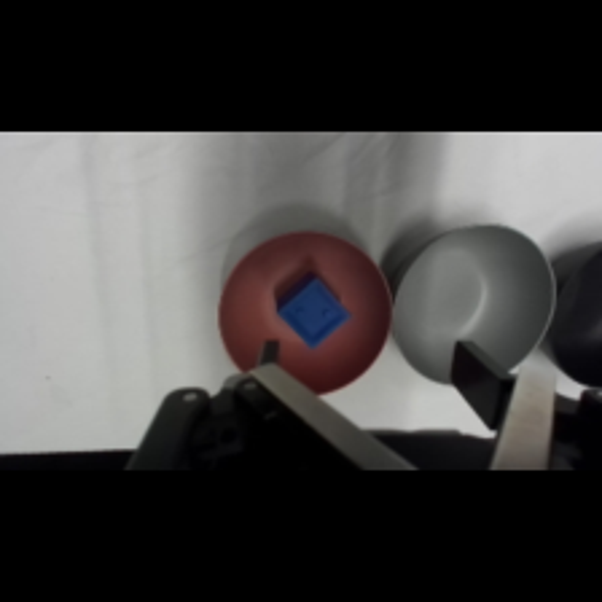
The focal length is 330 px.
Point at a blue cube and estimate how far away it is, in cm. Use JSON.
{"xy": [310, 307], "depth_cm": 32.5}
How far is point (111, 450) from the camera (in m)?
0.407
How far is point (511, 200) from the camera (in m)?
0.372
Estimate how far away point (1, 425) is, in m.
0.380
